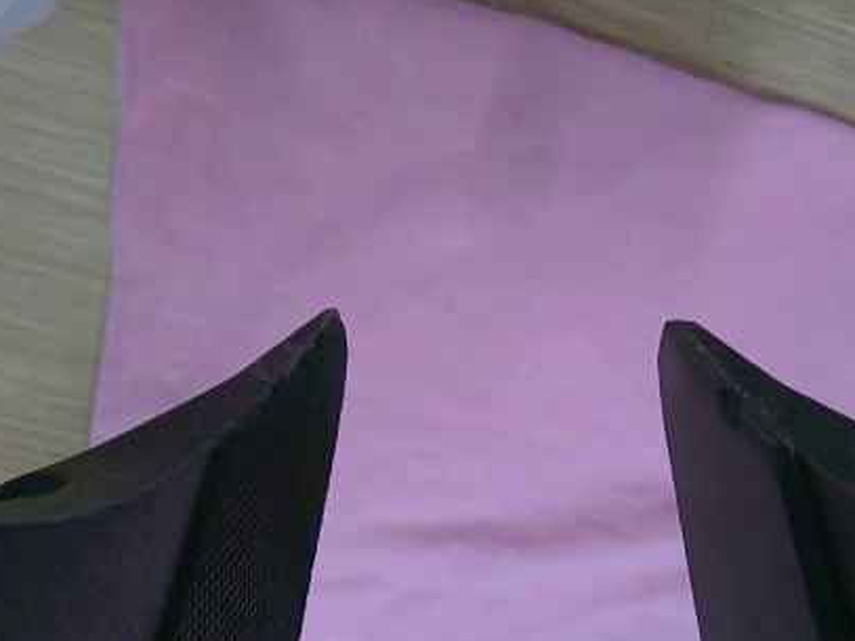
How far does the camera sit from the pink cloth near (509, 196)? 8.0 inches
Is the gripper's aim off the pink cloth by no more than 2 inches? yes
